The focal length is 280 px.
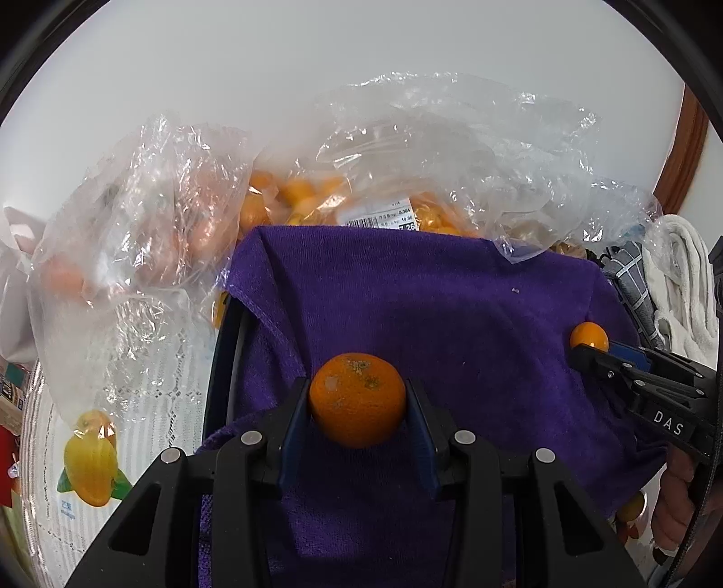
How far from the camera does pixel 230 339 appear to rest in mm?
127

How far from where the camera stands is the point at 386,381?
10.4cm

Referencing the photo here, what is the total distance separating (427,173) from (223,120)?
18.8 centimetres

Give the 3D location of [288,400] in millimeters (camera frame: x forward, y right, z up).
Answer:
(97, -25, -32)

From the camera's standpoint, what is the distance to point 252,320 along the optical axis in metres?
0.140

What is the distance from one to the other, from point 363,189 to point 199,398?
0.170m

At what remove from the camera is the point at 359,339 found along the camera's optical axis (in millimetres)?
164

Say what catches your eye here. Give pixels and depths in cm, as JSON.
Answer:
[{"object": "dark-rimmed container", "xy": [222, 362], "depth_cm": 11.7}, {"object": "speckled orange", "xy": [358, 399], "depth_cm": 9.8}, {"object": "barcode label", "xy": [380, 220], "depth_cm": 19.2}, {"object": "purple towel", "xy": [429, 308], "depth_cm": 18.3}]

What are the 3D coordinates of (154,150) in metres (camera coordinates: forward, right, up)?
(0.126, -0.138, 0.111)

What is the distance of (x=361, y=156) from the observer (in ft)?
0.566

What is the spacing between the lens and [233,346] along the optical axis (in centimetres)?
12.7

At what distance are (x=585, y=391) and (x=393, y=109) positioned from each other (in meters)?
0.269

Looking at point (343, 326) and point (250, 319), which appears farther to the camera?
point (343, 326)

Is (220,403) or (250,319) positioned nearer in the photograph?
(220,403)

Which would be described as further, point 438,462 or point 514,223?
point 514,223

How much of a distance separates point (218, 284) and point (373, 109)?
17.9 cm

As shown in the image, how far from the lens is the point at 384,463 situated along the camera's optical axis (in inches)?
4.78

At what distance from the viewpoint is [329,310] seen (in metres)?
0.174
